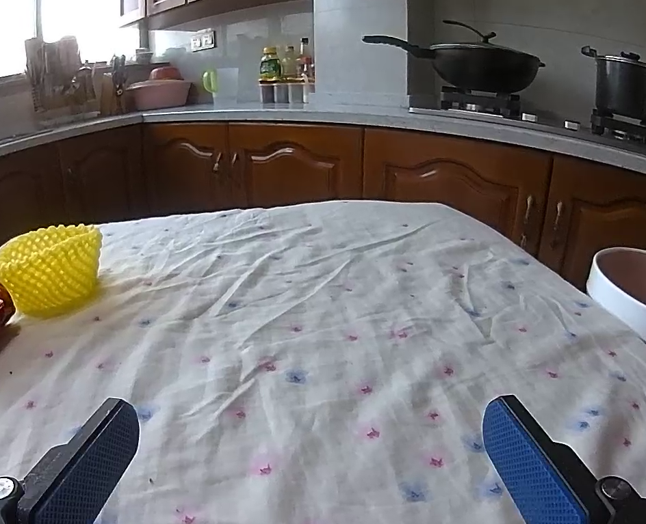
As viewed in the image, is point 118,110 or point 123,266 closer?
point 123,266

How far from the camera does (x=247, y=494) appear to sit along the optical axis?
6.95 inches

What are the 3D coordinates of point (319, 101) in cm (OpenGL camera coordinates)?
(-0.8, 55.1, -137.8)

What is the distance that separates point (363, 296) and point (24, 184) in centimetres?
126.3

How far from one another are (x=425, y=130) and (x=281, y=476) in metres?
0.872

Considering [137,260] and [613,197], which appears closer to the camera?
[137,260]

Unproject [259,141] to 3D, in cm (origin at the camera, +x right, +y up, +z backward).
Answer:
(-18.3, 35.0, -118.3)

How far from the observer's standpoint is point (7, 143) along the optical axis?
3.428 ft

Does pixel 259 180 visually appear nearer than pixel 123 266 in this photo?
No

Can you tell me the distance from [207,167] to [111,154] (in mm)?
398

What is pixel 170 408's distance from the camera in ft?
0.751

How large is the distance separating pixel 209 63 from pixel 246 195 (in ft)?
3.327

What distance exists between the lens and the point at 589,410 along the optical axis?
21.3 cm

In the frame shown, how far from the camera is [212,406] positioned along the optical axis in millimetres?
232

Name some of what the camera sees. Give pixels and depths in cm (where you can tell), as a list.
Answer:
- yellow foam net [50, 268]
- black pot [629, 87]: 80.1 cm
- flowered tablecloth [328, 350]: 28.9 cm
- wok [478, 63]: 97.7 cm

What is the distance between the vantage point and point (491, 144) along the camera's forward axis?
33.48 inches

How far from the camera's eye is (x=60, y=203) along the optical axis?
1.216 m

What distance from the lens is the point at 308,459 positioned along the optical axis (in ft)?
0.652
